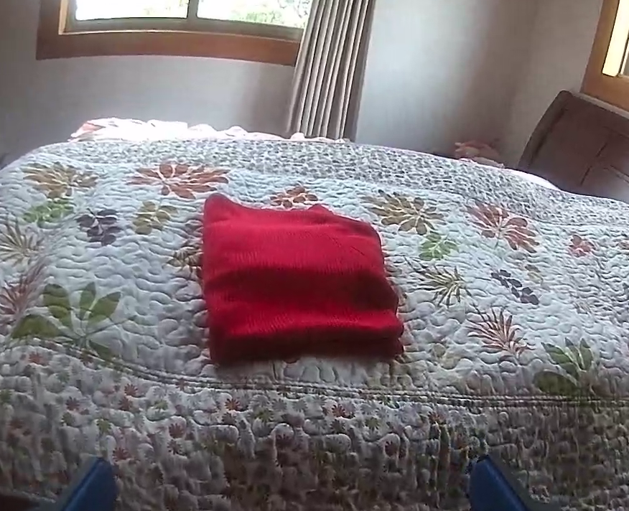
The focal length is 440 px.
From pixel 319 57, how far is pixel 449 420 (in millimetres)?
2029

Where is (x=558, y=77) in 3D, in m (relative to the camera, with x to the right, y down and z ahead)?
(1.308, -1.016, 1.993)

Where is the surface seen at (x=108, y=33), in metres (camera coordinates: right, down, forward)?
(-1.048, -1.229, 1.947)

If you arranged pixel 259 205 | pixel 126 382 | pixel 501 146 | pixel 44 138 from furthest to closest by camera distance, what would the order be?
pixel 501 146 > pixel 44 138 > pixel 259 205 > pixel 126 382

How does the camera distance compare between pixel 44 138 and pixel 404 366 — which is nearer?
pixel 404 366

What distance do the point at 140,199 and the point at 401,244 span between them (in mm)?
399

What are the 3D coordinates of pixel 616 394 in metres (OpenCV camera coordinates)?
(0.422, 0.169, 0.483)

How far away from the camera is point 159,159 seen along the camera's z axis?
0.80 meters

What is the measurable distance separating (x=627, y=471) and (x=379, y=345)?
1.292ft

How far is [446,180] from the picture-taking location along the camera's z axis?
886 mm

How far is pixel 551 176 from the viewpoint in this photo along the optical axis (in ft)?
6.03

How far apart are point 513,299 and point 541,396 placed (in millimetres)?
176

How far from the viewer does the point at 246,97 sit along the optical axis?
2.27 meters

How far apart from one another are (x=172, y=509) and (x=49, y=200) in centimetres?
51.9

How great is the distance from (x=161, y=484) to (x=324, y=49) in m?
2.13

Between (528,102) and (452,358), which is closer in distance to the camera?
(452,358)

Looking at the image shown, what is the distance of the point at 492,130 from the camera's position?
2540 mm

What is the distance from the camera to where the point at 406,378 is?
45.1 centimetres

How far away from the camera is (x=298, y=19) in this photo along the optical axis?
2201 mm

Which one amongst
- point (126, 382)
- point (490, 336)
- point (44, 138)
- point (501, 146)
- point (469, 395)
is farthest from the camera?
point (501, 146)

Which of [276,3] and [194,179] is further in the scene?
[276,3]

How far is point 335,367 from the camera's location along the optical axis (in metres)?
0.45

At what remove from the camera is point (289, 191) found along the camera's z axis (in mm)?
767
